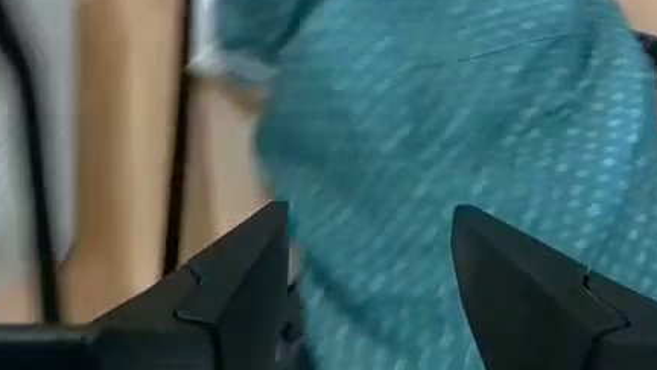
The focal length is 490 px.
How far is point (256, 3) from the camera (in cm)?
24.1
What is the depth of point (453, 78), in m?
0.194
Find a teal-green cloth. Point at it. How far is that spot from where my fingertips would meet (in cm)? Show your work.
Where the fingertips would meet: pixel (373, 235), depth ≈ 11.0 cm
Teal-green cloth: pixel (464, 84), depth ≈ 19.4 cm
Forward = object depth − fingertip depth = 19.4 − 11.0 = 8.4 cm
Right of the fingertips ≈ 4.4 cm
Down from the fingertips ≈ -4.4 cm
Straight-line distance = √(forward² + right² + down²) = √(8.4² + 4.4² + (-4.4)²) = 10.5 cm
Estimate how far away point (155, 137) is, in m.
0.275
